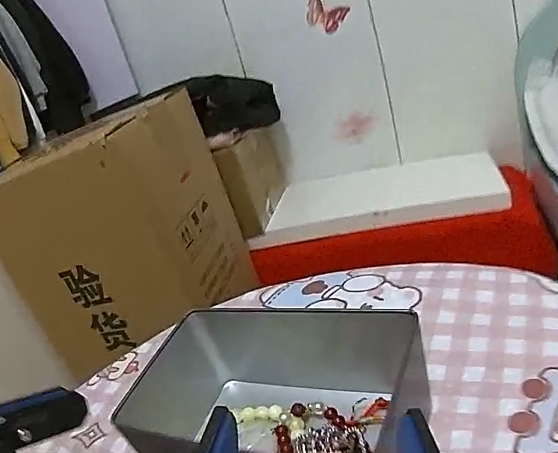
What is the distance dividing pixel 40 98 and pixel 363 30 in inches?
35.56

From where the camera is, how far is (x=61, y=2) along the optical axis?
1273 millimetres

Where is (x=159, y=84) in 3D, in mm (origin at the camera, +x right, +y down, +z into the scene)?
(-376, -453, 1442)

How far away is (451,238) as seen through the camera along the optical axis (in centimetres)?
110.3

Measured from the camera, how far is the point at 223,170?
1.181 m

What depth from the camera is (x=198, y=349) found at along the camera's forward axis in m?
0.294

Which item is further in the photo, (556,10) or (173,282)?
(556,10)

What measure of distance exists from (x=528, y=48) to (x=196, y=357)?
1264mm

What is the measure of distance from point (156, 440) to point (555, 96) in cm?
128.2

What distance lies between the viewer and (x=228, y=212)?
1130 mm

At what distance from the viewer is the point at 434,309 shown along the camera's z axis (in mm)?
316

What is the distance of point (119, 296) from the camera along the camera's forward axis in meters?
0.929

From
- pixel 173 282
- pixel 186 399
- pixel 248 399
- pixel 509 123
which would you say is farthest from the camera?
pixel 509 123

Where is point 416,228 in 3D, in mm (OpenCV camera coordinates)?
(329, 0, 1128)

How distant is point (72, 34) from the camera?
1316mm

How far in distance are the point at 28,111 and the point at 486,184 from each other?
1.196 meters

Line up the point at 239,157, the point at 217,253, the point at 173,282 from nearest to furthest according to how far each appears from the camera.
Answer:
the point at 173,282 < the point at 217,253 < the point at 239,157

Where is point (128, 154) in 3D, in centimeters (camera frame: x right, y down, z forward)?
(-25.7, -12.9, 79.8)

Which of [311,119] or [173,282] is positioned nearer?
[173,282]

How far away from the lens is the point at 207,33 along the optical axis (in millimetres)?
1343

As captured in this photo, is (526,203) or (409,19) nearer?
(526,203)

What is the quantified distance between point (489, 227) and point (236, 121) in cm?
67.1

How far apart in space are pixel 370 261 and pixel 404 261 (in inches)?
3.35
